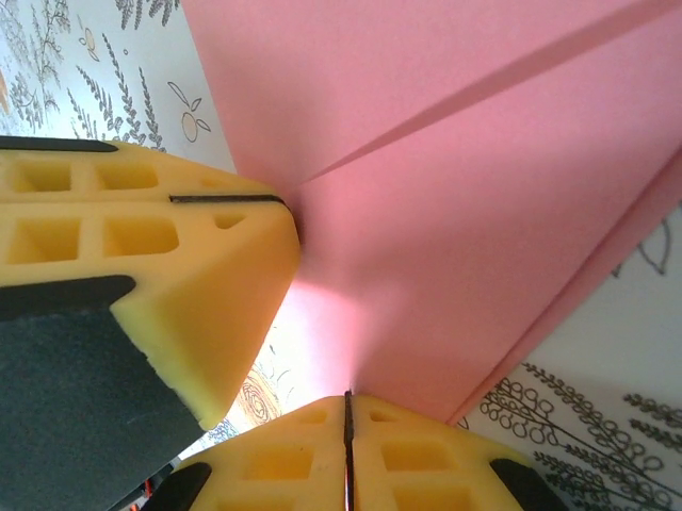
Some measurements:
how much distance between gripper fingers and the creased pink paper seen at (x=480, y=160)
In metres, please. -> Around 0.064 m.
